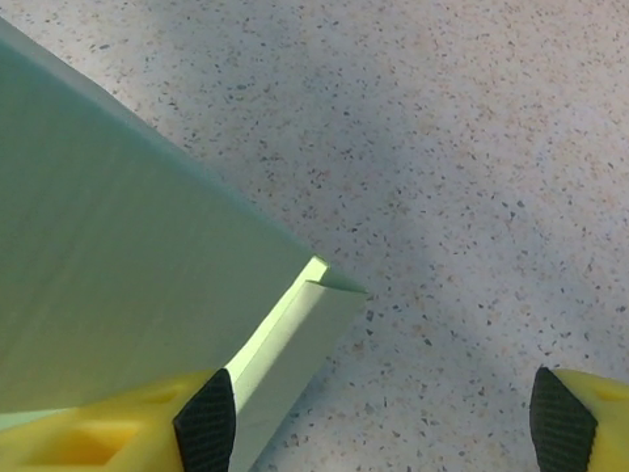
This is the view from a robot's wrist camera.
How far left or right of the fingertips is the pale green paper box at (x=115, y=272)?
3.8 cm left
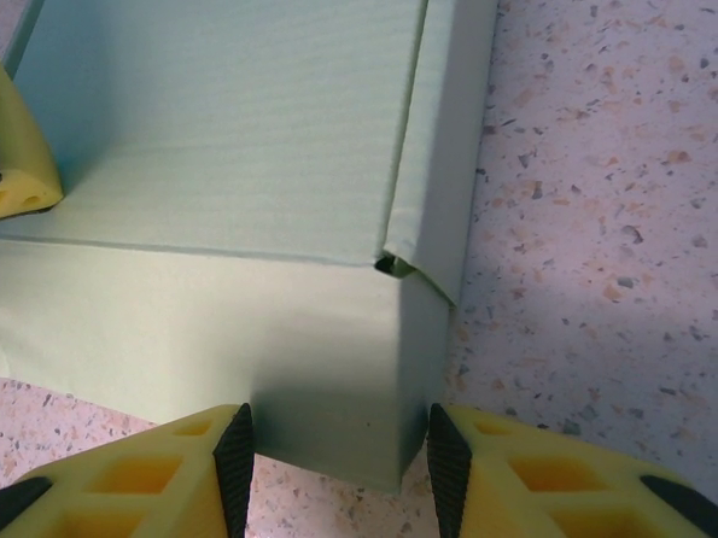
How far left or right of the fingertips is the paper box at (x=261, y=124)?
1.8 cm left
